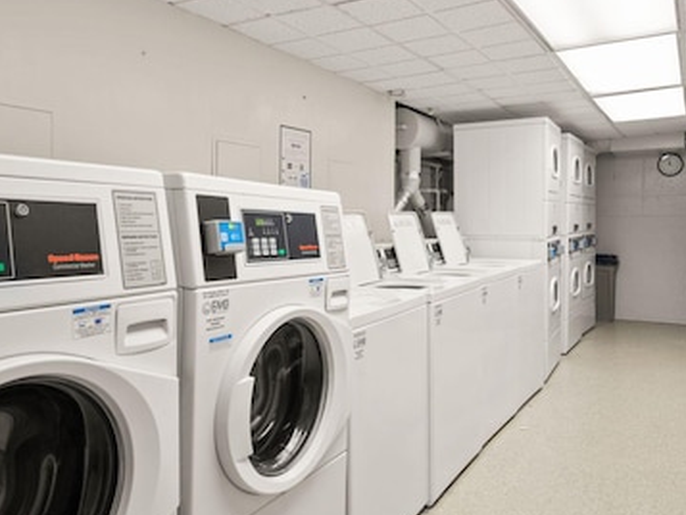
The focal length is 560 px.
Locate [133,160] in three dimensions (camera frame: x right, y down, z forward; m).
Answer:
(-0.89, -0.42, 2.37)

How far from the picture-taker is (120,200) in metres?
1.16

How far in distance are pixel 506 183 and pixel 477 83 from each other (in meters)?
1.13

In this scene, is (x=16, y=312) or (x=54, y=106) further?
(x=54, y=106)

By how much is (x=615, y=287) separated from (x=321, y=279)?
6.28 m

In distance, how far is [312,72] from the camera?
3.37 metres

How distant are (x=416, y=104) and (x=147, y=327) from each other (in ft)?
12.4

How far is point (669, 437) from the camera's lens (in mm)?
3252

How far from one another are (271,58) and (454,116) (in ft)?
7.92

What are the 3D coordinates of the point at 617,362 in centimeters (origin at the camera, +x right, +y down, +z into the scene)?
(243, 91, 495)

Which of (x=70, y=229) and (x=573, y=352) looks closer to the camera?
(x=70, y=229)

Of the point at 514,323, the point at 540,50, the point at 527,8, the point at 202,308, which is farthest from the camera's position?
the point at 514,323

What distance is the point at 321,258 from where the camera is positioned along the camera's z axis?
1.70 m

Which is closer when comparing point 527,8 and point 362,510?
point 362,510

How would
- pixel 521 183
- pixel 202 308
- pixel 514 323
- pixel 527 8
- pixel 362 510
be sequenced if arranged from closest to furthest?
pixel 202 308 → pixel 362 510 → pixel 527 8 → pixel 514 323 → pixel 521 183

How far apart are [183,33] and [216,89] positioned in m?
0.30

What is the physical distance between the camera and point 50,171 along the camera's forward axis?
1047mm

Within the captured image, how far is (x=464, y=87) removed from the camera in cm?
393

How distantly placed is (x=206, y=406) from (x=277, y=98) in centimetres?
218

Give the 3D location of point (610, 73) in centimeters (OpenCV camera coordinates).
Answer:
(176, -122, 360)

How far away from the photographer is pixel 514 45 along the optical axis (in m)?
3.00

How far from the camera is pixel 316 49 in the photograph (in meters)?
3.05

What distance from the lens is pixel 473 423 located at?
300 cm
